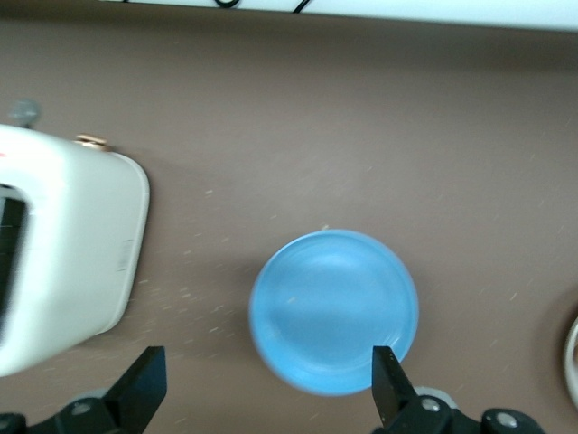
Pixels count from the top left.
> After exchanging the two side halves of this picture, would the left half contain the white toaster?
no
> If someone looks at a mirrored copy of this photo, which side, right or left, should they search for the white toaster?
right
